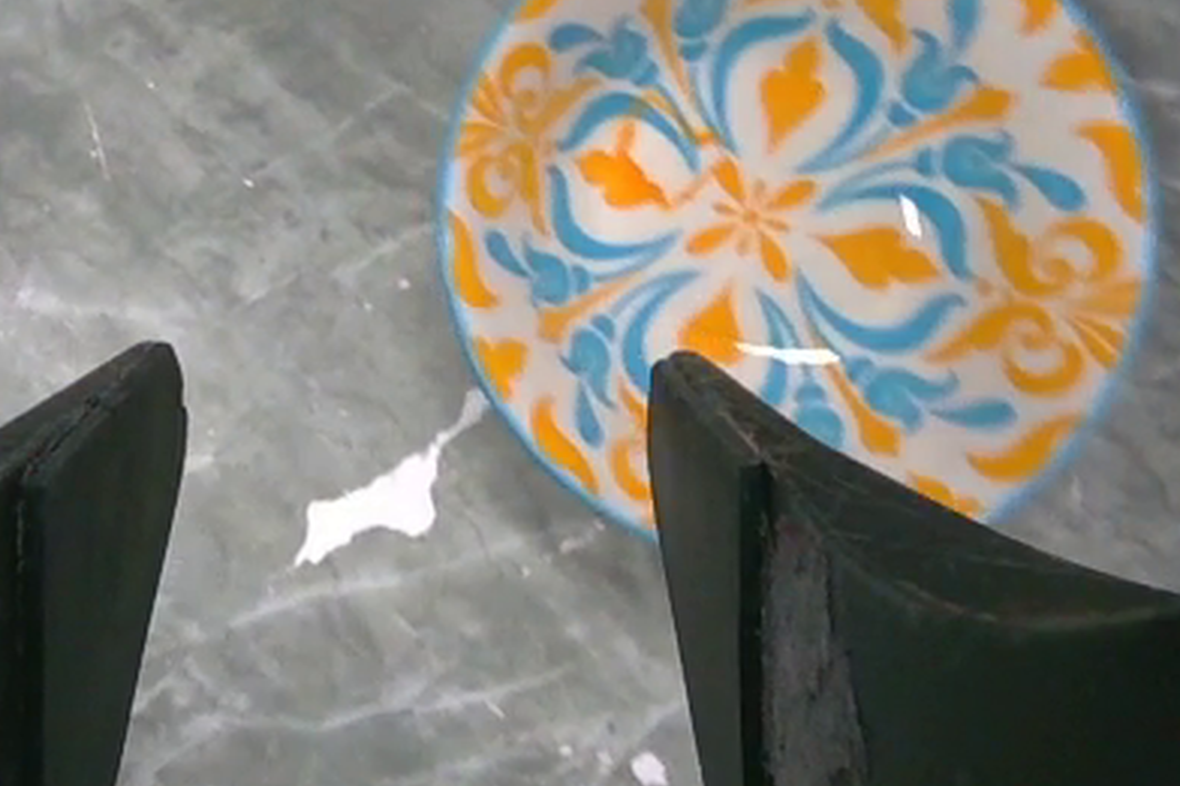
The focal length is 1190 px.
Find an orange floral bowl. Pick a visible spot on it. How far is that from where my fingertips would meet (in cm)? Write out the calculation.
Where the fingertips would meet: pixel (434, 360), depth ≈ 14.9 cm
Orange floral bowl: pixel (793, 131), depth ≈ 24.7 cm
Forward = object depth - fingertip depth = 24.7 - 14.9 = 9.8 cm
Right of the fingertips ≈ 7.3 cm
Down from the fingertips ≈ -3.7 cm
Total distance = √(forward² + right² + down²) = √(9.8² + 7.3² + (-3.7)²) = 12.8 cm
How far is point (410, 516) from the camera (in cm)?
26.3
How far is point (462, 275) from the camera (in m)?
0.209
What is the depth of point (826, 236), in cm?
24.5
